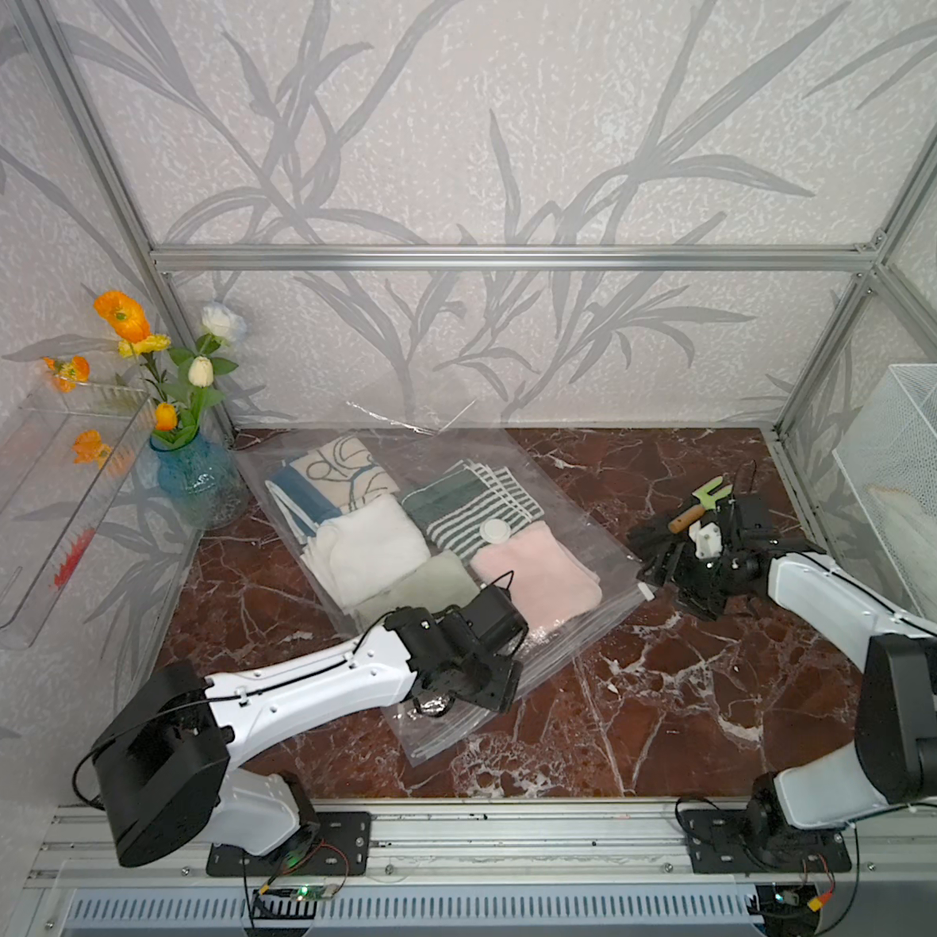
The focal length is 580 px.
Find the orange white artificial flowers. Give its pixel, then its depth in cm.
(193, 371), 90.2 cm
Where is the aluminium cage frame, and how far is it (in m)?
(864, 254), 0.952 m
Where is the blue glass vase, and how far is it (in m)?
(200, 484), 0.991 m
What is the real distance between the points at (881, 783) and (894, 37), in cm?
88.9
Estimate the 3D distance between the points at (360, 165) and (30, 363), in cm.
52.4
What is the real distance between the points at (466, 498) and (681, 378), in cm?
51.1
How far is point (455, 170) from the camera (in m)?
0.877
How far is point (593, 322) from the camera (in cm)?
109.1
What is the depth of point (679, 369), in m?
1.180
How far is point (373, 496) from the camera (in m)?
1.069
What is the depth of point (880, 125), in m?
0.833
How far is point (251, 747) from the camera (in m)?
0.452
